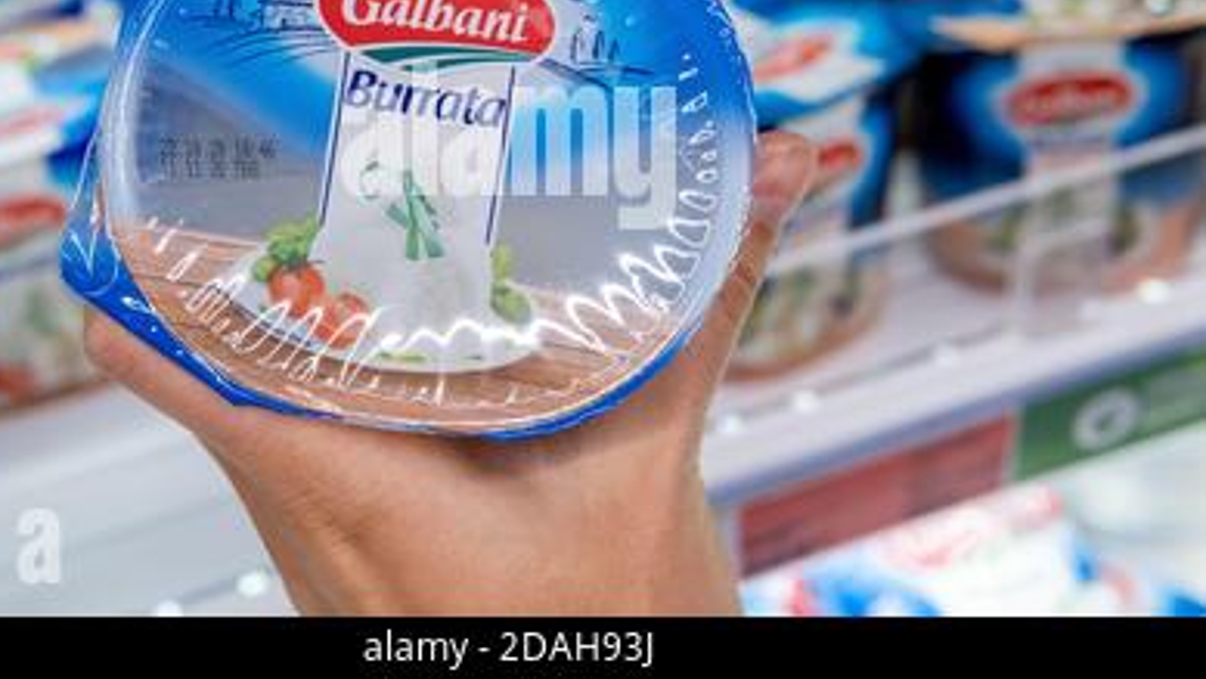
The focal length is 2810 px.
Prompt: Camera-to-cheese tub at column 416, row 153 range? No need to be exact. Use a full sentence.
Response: Looking through the camera, the cheese tub at column 416, row 153 is about 49 cm away.

